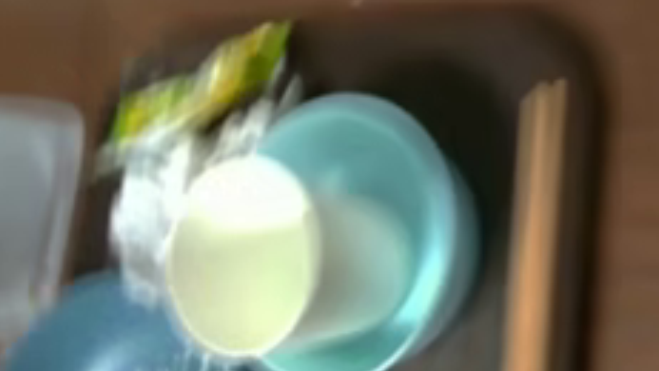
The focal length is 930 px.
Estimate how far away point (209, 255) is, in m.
0.371
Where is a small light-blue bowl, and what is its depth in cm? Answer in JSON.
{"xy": [346, 141], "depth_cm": 40.0}
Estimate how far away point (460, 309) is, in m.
0.401
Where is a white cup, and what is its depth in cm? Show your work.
Pixel: (289, 263)
Opposite edges: (175, 228), (385, 316)
Apparent size = √((385 − 175)² + (316 − 228)²) = 228 px
Physical size ≈ 9.3 cm
Distance from the camera = focal length × physical size / apparent size = 930 × 9.3 / 228 = 37.9 cm
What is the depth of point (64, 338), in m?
0.475
